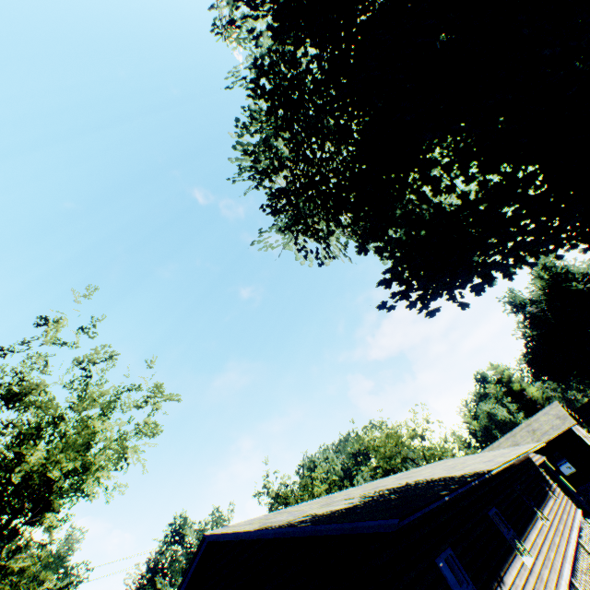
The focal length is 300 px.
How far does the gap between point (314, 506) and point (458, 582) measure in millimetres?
8620

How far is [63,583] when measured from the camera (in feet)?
167

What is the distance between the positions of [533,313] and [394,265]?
75.9 metres

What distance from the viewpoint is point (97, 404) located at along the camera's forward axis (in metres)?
18.5

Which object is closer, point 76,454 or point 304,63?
point 76,454

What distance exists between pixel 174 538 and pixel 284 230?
83586 mm

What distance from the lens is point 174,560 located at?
66938mm

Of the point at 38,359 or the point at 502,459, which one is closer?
the point at 38,359

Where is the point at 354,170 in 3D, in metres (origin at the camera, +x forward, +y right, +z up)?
(12.97, 2.61, 5.49)

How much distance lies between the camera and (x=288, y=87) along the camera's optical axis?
14.2 meters

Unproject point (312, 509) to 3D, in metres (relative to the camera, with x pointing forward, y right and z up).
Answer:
(9.49, 0.58, -6.90)

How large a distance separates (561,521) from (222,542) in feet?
54.3

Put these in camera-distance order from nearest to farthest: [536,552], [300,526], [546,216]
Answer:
[300,526]
[546,216]
[536,552]

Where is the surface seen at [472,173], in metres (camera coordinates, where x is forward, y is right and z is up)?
(8.45, 5.08, 3.47)

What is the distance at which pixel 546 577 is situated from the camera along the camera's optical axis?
9.70 m

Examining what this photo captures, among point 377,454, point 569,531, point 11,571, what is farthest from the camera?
point 377,454

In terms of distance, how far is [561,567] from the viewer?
10898mm

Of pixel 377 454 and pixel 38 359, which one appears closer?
pixel 38 359

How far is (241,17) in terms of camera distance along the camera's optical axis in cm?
1124

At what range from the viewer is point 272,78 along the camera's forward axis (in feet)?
46.9

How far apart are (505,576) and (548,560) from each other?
169 inches

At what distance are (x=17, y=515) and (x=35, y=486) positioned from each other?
50.0 inches

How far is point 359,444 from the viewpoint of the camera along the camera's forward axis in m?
75.0
